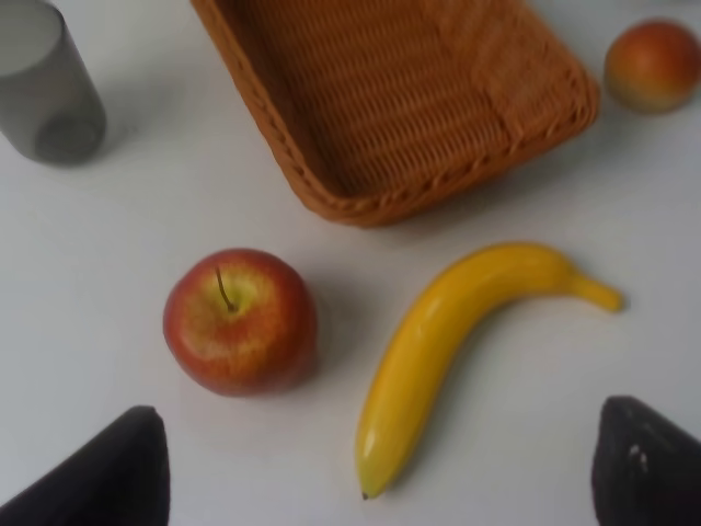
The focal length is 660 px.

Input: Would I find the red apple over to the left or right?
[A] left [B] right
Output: [A]
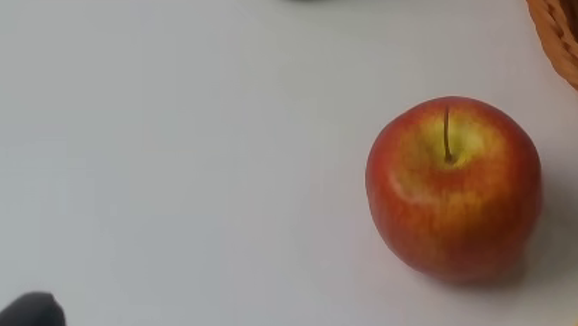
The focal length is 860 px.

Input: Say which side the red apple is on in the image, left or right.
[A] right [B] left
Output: [A]
